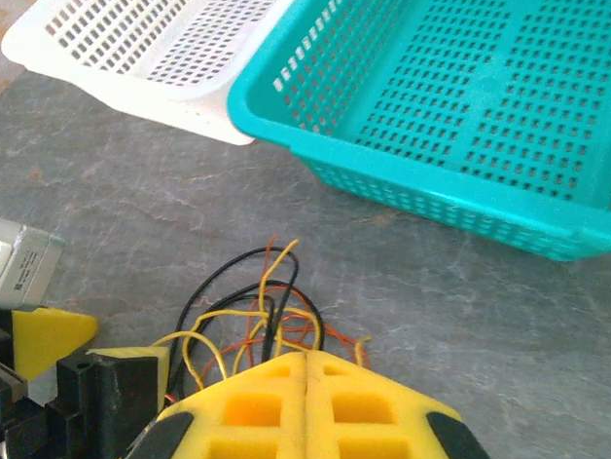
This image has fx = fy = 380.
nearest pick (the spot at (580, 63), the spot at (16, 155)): the spot at (580, 63)
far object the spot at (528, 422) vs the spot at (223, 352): the spot at (223, 352)
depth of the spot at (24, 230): 188 millimetres
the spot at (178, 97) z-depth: 249 millimetres
